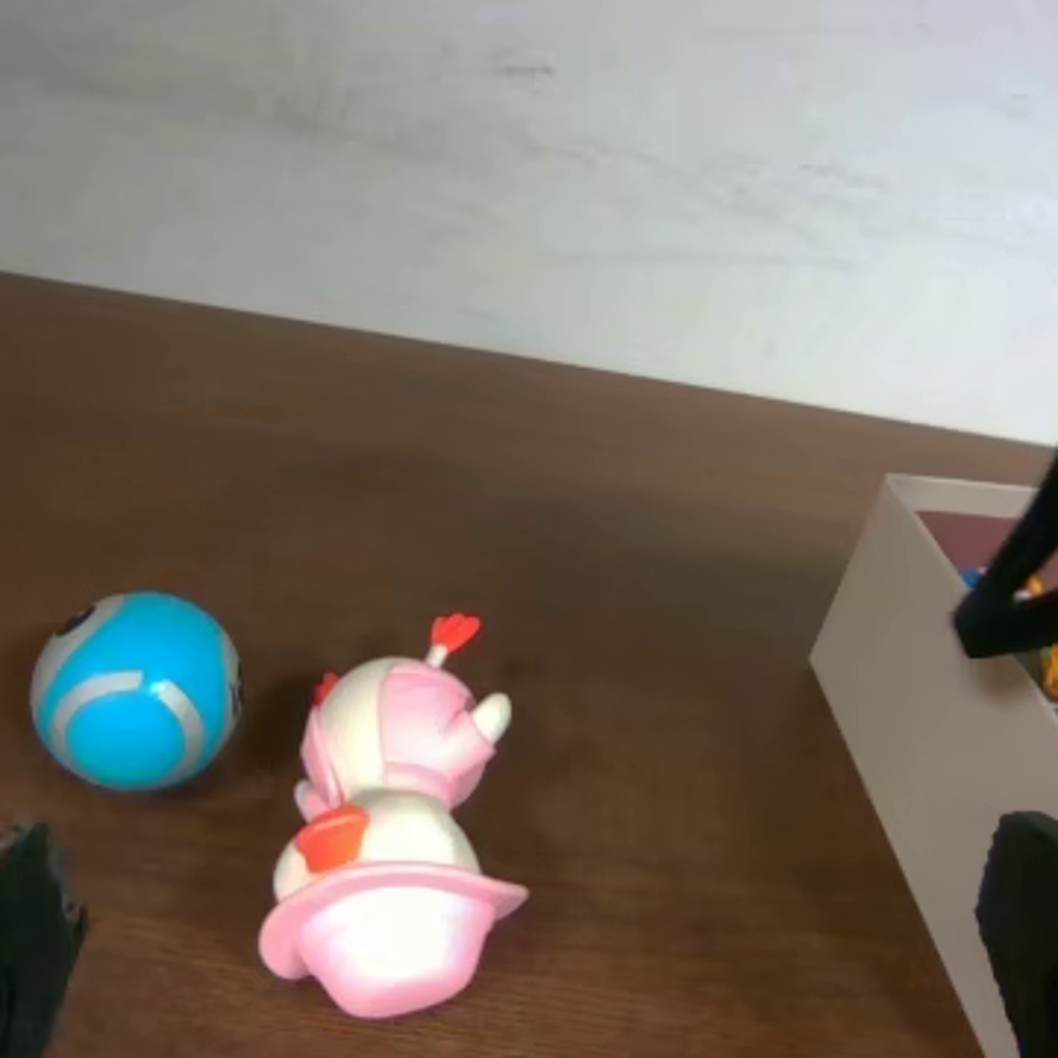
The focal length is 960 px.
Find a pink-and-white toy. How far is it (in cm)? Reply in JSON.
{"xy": [389, 909], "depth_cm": 22.7}
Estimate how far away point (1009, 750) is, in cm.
25.4
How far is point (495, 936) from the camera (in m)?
0.275
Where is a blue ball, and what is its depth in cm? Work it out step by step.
Location: (139, 662)
Endpoints: (133, 595), (133, 789)
Apparent size = 789 - 595 = 194 px
Real size: about 5.5 cm
Depth = focal length * real size / apparent size = 960 * 5.5 / 194 = 27.2 cm
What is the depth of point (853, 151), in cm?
55.2
